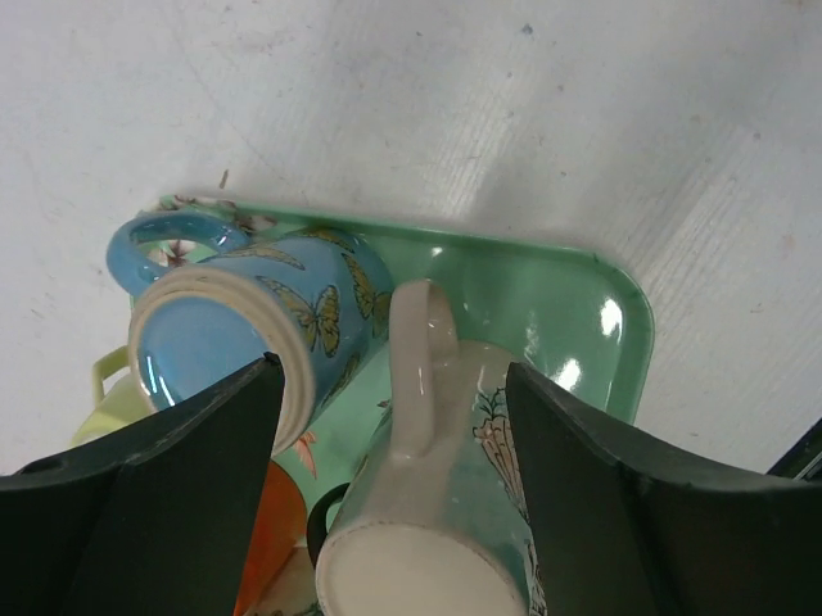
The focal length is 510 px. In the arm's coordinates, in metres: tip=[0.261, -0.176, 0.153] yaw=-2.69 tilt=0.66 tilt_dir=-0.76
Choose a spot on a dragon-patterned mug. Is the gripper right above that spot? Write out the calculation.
Dragon-patterned mug: pixel (429, 538)
Going straight down, the gripper lands at: (468, 283)
Offset right in the picture ~ 0.014 m, after correcting for the viewing angle (in raw pixels, the point is left of the landing spot)
Offset up in the picture ~ -0.050 m
Picture right, in the arm's axes = (cos(yaw), sin(yaw)) = (cos(-2.69), sin(-2.69)) = (-0.900, -0.436)
Picture up, in the arm's axes = (-sin(yaw), cos(yaw)) = (0.436, -0.900)
Move = offset right * picture right + offset up * picture up = 0.014 * (-0.900, -0.436) + (-0.050) * (0.436, -0.900) = (-0.034, 0.039) m
New position = tip + move = (0.261, -0.176) + (-0.034, 0.039) = (0.227, -0.137) m
Distance to move = sqrt((-0.034)**2 + 0.039**2) = 0.052 m
Lined up (within 0.02 m)? 0.052 >= 0.02, so no
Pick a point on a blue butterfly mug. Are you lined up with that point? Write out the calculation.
Blue butterfly mug: pixel (303, 295)
Going straight down, the gripper lands at: (468, 283)
Offset right in the picture ~ -0.048 m
Offset up in the picture ~ 0.011 m, after correcting for the viewing angle (in raw pixels, the point is below the landing spot)
Picture right, in the arm's axes = (cos(yaw), sin(yaw)) = (cos(-2.69), sin(-2.69)) = (-0.900, -0.436)
Picture up, in the arm's axes = (-sin(yaw), cos(yaw)) = (0.436, -0.900)
Move = offset right * picture right + offset up * picture up = -0.048 * (-0.900, -0.436) + 0.011 * (0.436, -0.900) = (0.048, 0.011) m
New position = tip + move = (0.261, -0.176) + (0.048, 0.011) = (0.309, -0.165) m
Distance to move = sqrt(0.048**2 + 0.011**2) = 0.049 m
Lined up (within 0.02 m)? 0.049 >= 0.02, so no
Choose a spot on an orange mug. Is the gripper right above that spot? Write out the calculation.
Orange mug: pixel (278, 531)
Going straight down, the gripper lands at: (468, 283)
Offset right in the picture ~ -0.112 m
Offset up in the picture ~ -0.162 m
Picture right, in the arm's axes = (cos(yaw), sin(yaw)) = (cos(-2.69), sin(-2.69)) = (-0.900, -0.436)
Picture up, in the arm's axes = (-sin(yaw), cos(yaw)) = (0.436, -0.900)
Move = offset right * picture right + offset up * picture up = -0.112 * (-0.900, -0.436) + (-0.162) * (0.436, -0.900) = (0.030, 0.195) m
New position = tip + move = (0.261, -0.176) + (0.030, 0.195) = (0.291, 0.019) m
Distance to move = sqrt(0.030**2 + 0.195**2) = 0.197 m
Lined up (within 0.02 m)? 0.197 >= 0.02, so no
